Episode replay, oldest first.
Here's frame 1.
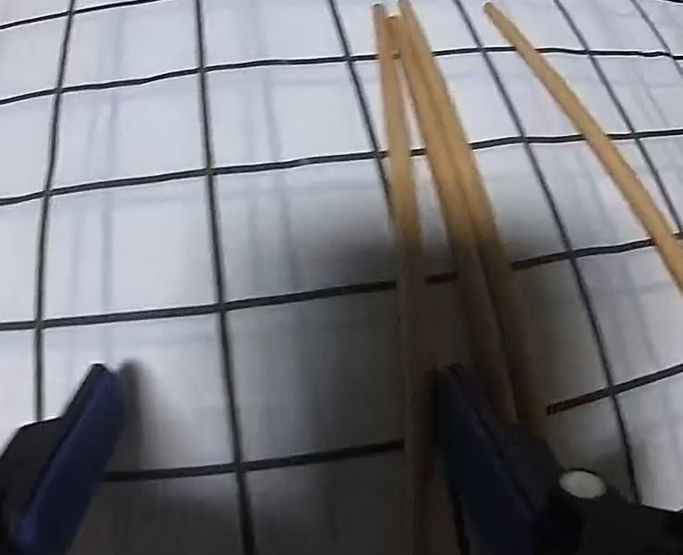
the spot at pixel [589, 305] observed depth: 5.6in
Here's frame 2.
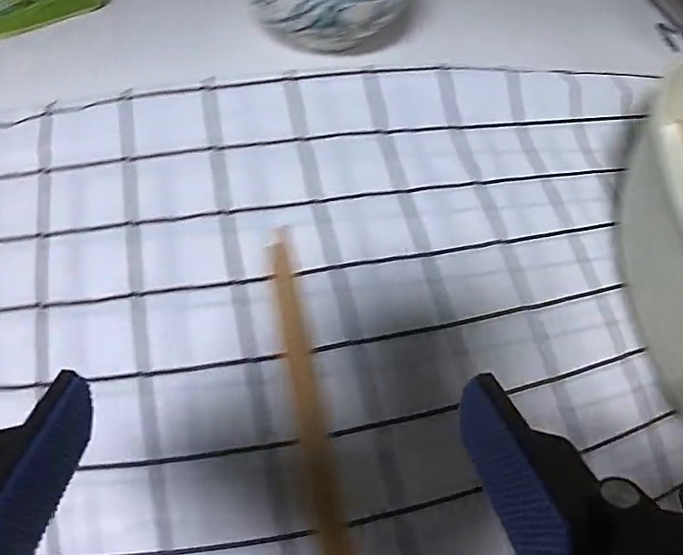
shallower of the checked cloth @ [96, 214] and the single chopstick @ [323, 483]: The single chopstick
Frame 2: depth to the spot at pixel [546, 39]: 15.9in
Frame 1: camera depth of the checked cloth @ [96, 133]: 5.9in
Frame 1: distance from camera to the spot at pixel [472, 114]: 6.4in
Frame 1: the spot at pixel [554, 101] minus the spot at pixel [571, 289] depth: 1.1in
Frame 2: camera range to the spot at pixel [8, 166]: 10.2in
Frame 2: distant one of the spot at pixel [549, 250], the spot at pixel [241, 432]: The spot at pixel [549, 250]
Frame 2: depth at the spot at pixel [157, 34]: 13.4in
